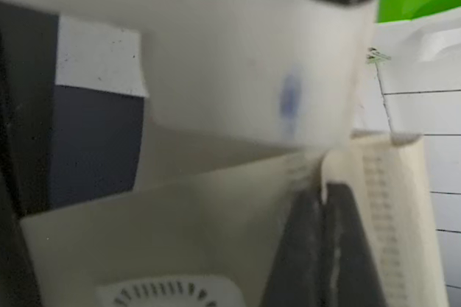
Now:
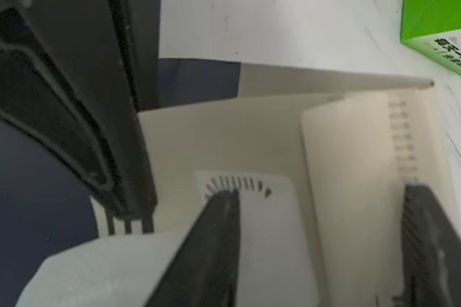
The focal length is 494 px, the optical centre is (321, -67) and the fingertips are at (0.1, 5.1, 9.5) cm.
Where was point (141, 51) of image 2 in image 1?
[26, 148]
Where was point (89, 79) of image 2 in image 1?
out of view
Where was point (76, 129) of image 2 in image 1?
out of view
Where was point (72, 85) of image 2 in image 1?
out of view
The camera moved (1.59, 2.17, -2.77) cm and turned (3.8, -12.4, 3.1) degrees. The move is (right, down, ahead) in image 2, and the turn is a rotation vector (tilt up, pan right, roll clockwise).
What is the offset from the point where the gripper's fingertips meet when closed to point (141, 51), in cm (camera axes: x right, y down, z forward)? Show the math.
Match in image 1: (26, 148)
Lens distortion: small
With the camera's turn undone = (26, 148) rotated by (-3.8, 12.4, -3.1) degrees = (161, 178)
Parallax in y = 178 - 51 = 127 px
Pixels from centre = 178 - (-67) = 245 px
Depth = (focal length × move down - pixels from centre × move ahead) / parallax = (494 × 2.17 - 245 × (-2.77)) / 127 = (1071.98 - (-678.65)) / 127 = 1750.63 / 127 = 13.8 cm
Right of the camera ≈ -5.0 cm
Down from the camera ≈ 3.1 cm
Offset = (right, down, depth) - fingertips = (-5.0, 3.1, 13.8) - (0.1, 5.1, 9.5) = (-5.1, -2.0, 4.3) cm
Between the fingers? no
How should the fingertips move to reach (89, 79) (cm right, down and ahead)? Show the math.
Match in image 1: out of view, so can't triangulate
Estimated depth ≈ 13.1 cm
Right of the camera ≈ -6.2 cm
Down from the camera ≈ 3.6 cm
Offset = (right, down, depth) - fingertips = (-6.2, 3.6, 13.1) - (0.1, 5.1, 9.5) = (-6.3, -1.5, 3.6) cm
Between the fingers? no
